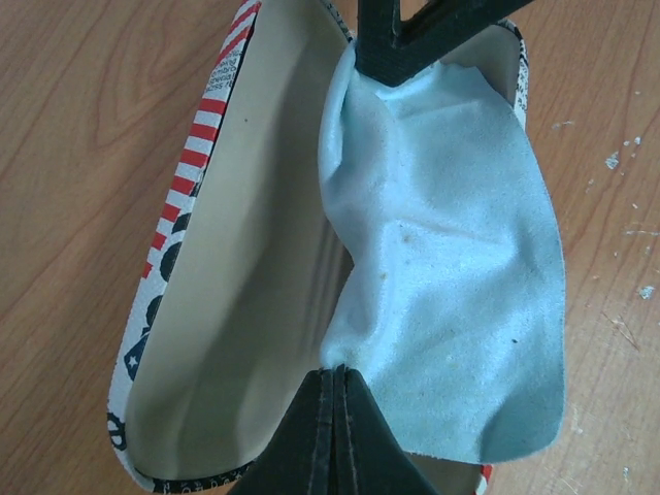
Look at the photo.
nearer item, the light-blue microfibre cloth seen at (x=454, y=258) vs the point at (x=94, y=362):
The light-blue microfibre cloth seen at (x=454, y=258).
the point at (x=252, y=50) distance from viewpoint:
11.5 centimeters.
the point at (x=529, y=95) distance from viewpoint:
17.5 centimeters.
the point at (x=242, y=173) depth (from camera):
11.8 centimeters.
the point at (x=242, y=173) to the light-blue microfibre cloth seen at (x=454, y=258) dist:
6.4 centimeters.
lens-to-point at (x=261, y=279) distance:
12.6 centimeters.
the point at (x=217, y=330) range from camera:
11.2 centimeters.
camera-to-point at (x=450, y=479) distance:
10.3 centimeters.
